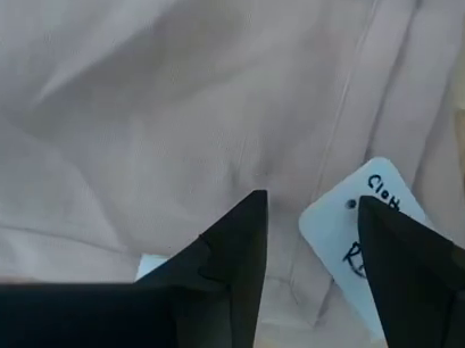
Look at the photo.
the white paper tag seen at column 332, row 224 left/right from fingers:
7 mm to the right
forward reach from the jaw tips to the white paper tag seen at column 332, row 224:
10 mm
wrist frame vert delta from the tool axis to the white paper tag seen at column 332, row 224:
13 mm down
